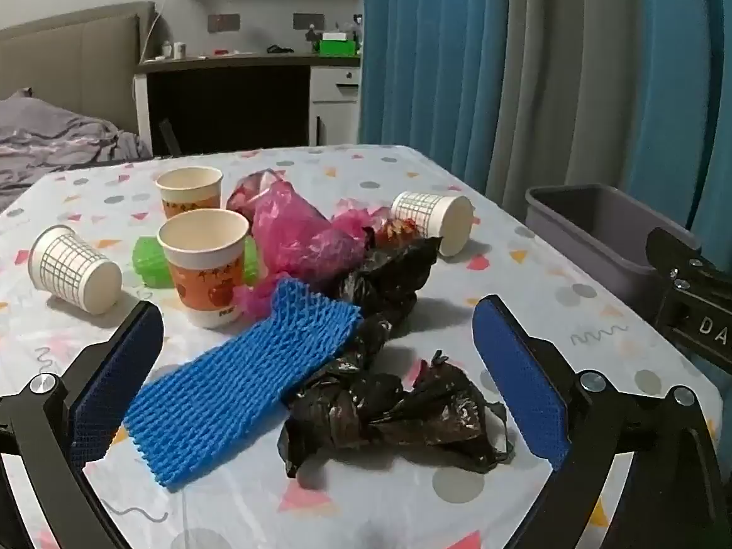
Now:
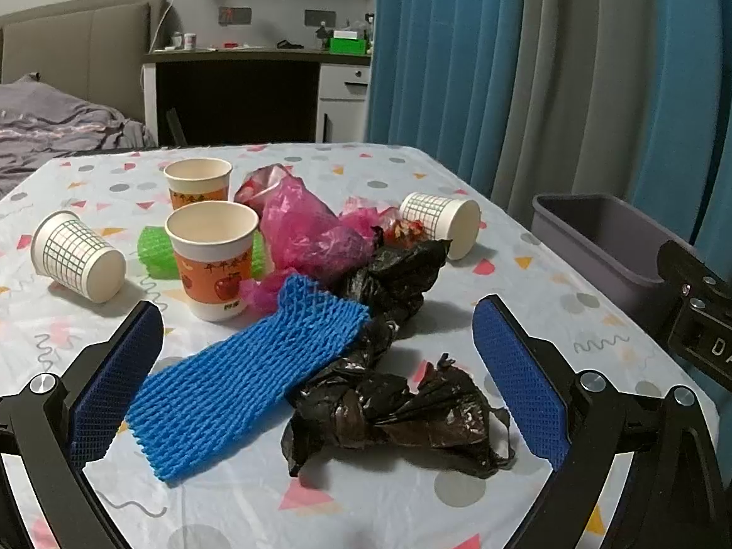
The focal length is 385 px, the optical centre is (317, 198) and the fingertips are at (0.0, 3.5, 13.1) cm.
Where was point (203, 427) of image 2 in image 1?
[201, 432]
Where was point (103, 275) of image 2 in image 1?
[100, 287]
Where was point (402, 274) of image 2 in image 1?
[393, 274]
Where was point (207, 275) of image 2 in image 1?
[201, 283]
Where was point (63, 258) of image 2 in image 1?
[60, 272]
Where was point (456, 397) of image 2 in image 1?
[450, 393]
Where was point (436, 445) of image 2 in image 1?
[431, 442]
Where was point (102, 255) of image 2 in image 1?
[98, 267]
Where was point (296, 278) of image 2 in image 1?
[288, 281]
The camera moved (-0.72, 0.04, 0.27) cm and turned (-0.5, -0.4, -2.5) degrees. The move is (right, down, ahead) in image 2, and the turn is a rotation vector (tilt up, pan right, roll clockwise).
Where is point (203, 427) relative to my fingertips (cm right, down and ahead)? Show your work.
Match in image 1: (201, 432)
Lens distortion: too large to triangulate
Depth by eye ≈ 19.6 cm
Right of the camera ≈ -6.9 cm
Down from the camera ≈ 13.9 cm
Offset = (right, down, depth) - fingertips = (-6.9, 13.9, 19.6) - (0.0, 3.5, 13.1) = (-6.9, 10.4, 6.5) cm
Would the fingertips close on that exact spot? no
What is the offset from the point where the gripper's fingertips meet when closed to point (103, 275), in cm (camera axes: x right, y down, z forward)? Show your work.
Match in image 1: (100, 287)
Lens distortion: too large to triangulate
Depth by eye ≈ 28.5 cm
Right of the camera ≈ -18.2 cm
Down from the camera ≈ 6.5 cm
Offset = (right, down, depth) - fingertips = (-18.2, 6.5, 28.5) - (0.0, 3.5, 13.1) = (-18.2, 3.0, 15.4) cm
Would the fingertips close on that exact spot? no
